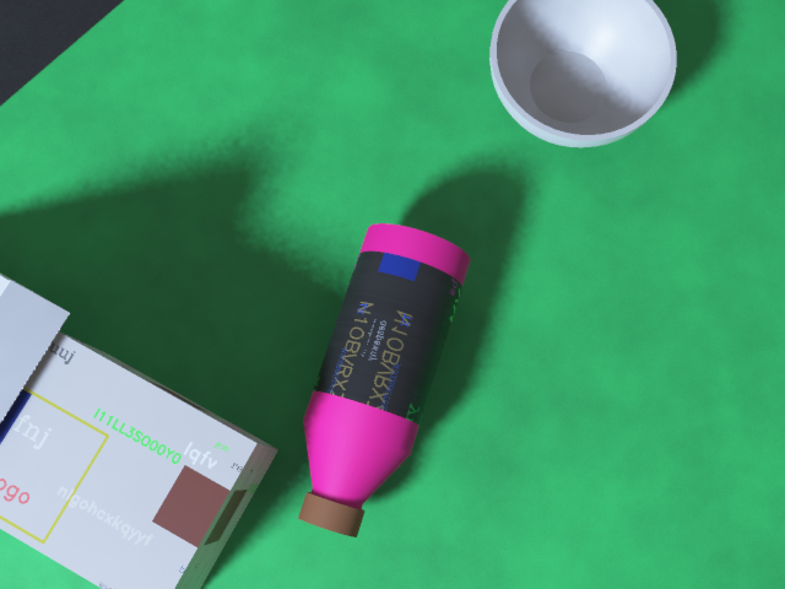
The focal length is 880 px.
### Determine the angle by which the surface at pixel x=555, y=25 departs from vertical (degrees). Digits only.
45

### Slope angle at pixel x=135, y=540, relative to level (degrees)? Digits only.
0

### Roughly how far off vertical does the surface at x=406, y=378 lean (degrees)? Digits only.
57

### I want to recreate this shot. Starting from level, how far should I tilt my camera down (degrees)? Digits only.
78

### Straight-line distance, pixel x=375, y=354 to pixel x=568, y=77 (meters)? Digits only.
0.206

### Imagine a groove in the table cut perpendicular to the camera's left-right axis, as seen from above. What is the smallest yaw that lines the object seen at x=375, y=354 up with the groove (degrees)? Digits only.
16

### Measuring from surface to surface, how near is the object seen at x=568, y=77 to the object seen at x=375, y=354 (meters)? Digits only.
0.076

